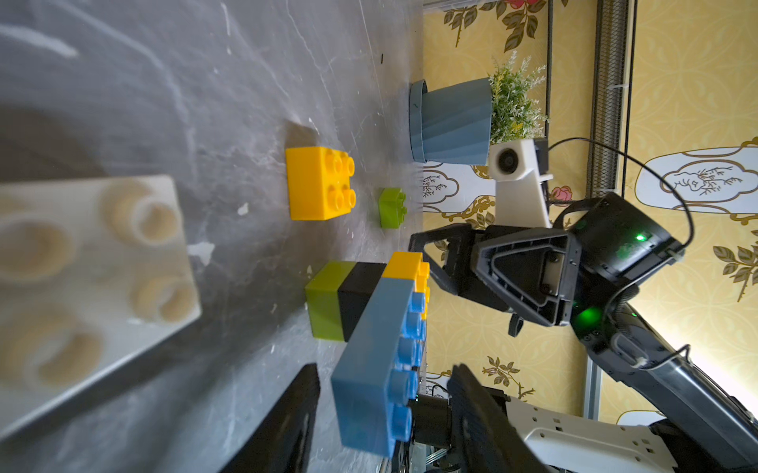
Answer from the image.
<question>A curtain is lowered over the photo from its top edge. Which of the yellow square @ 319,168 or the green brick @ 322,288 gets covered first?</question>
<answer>the yellow square</answer>
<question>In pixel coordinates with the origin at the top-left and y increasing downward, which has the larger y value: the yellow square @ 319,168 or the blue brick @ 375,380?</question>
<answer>the blue brick</answer>
